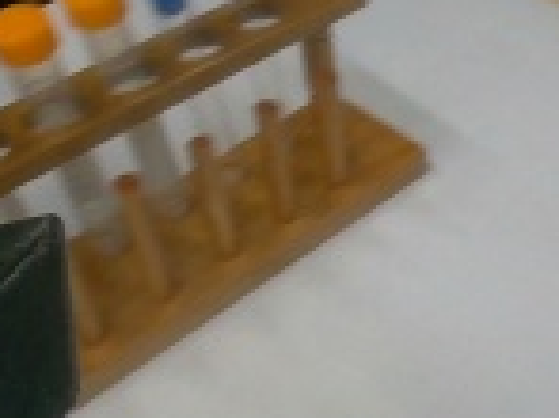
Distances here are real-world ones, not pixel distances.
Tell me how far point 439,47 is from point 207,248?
0.647ft

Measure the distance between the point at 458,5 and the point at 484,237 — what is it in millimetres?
200

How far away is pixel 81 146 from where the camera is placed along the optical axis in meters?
0.298

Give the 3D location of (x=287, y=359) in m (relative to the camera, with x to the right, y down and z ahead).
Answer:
(0.004, 0.057, 0.317)

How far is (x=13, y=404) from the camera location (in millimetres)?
78

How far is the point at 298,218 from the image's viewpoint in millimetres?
351

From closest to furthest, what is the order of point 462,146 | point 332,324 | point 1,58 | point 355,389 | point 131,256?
point 1,58
point 355,389
point 332,324
point 131,256
point 462,146

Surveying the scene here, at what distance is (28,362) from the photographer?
3.15 inches

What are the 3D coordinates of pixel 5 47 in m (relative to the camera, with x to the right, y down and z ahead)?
(-0.084, -0.051, 0.271)

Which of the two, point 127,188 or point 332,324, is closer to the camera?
point 127,188

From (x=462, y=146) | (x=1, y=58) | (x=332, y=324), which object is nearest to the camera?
(x=1, y=58)

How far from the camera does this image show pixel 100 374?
1.021 feet

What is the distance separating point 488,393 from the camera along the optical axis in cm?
29.0

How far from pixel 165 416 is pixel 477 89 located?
0.233 m

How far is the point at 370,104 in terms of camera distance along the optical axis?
0.428 meters

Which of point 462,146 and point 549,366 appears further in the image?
point 462,146

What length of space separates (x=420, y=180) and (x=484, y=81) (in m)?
0.086

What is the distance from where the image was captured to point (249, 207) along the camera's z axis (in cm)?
36.0

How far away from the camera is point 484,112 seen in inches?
16.19

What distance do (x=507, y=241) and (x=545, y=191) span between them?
3.7 cm

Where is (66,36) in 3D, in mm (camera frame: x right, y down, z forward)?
(-127, -106, 525)

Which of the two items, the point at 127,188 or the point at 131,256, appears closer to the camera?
the point at 127,188

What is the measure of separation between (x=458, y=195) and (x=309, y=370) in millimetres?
112
